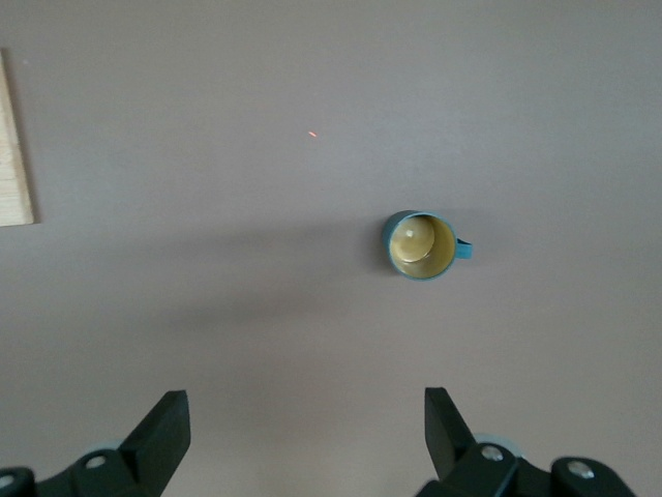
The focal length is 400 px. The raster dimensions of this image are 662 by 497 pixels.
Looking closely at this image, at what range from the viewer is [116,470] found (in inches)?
3.96

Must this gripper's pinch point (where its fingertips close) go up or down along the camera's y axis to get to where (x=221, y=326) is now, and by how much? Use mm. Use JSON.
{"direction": "down", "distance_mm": 54}

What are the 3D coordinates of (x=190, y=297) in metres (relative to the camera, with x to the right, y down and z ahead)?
(-0.211, 0.070, 0.591)

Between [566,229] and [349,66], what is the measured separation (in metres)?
0.37

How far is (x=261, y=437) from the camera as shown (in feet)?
2.05

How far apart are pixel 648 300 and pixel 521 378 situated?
0.21 metres

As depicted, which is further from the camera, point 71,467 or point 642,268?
point 642,268

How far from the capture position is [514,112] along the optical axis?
1.751 ft

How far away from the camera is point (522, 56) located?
0.52 metres

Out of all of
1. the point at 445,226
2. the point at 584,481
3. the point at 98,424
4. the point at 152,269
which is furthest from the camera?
the point at 98,424

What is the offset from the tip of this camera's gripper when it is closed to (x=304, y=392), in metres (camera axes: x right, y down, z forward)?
(-0.033, 0.158, 0.446)

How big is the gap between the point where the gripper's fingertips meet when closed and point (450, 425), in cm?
6.4

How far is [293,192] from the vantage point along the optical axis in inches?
22.08

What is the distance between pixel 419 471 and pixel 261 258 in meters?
0.42

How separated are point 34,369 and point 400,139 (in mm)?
655

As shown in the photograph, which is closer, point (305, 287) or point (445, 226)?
point (445, 226)

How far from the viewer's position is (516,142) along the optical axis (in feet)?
1.77

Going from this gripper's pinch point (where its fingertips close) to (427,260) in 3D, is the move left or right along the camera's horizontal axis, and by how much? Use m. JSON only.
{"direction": "right", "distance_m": 0.140}

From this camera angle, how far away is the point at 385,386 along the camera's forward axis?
1.981 ft

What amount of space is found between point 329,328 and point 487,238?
0.857ft

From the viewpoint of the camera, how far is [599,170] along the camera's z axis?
21.35 inches

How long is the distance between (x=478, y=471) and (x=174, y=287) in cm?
56.2

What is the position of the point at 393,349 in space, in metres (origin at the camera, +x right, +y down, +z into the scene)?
(0.089, 0.147, 0.594)

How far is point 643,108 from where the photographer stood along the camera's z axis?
527 mm

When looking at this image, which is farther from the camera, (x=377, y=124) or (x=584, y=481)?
(x=377, y=124)

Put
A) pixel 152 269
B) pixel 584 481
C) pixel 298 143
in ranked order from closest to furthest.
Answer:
1. pixel 584 481
2. pixel 298 143
3. pixel 152 269

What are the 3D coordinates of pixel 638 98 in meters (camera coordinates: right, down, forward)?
(0.404, -0.200, 0.525)
